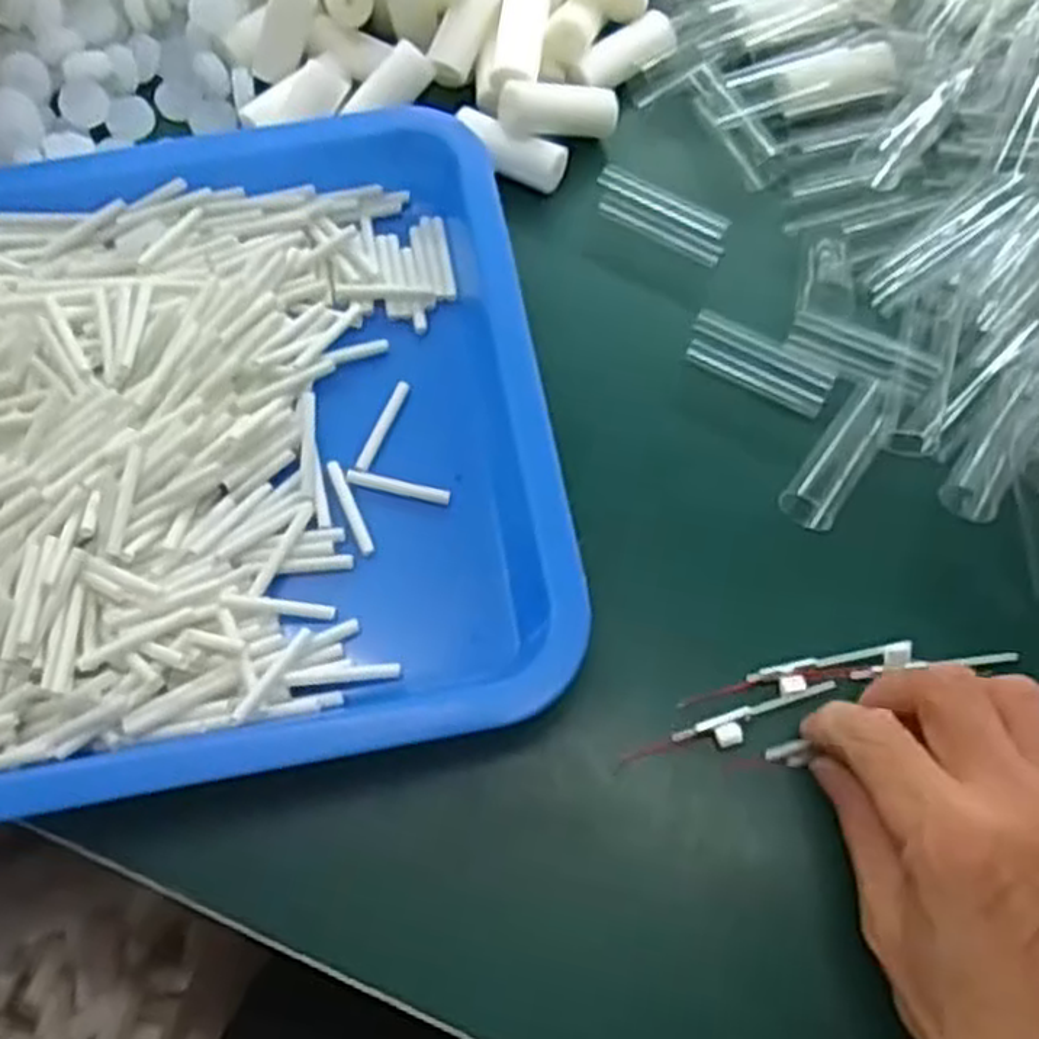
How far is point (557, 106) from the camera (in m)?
0.428
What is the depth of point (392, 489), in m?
0.388
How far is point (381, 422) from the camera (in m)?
0.399
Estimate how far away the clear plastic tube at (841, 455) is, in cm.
38.7
